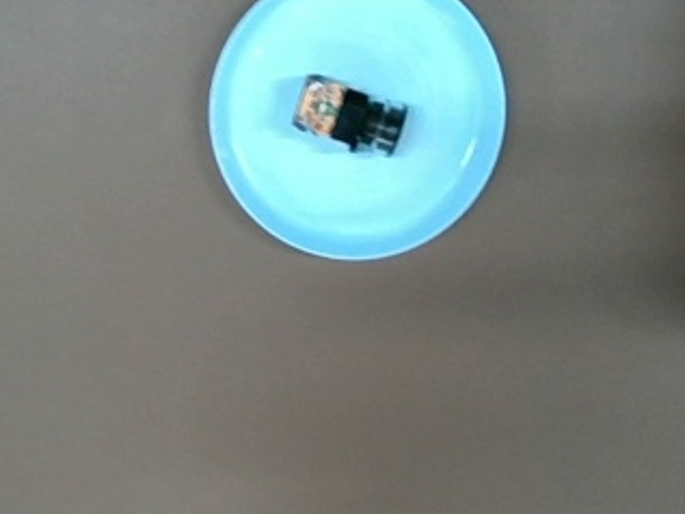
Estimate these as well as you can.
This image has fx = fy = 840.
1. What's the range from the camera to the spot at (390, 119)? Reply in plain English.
The spot at (390, 119) sits 0.529 m from the camera.
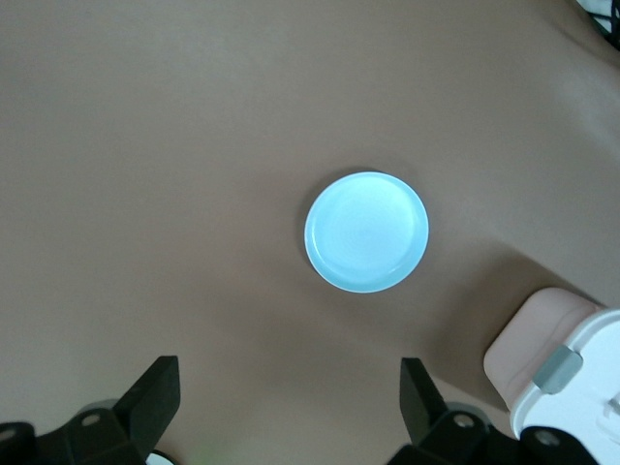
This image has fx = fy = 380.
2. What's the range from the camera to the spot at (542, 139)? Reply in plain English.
The spot at (542, 139) sits 0.559 m from the camera.
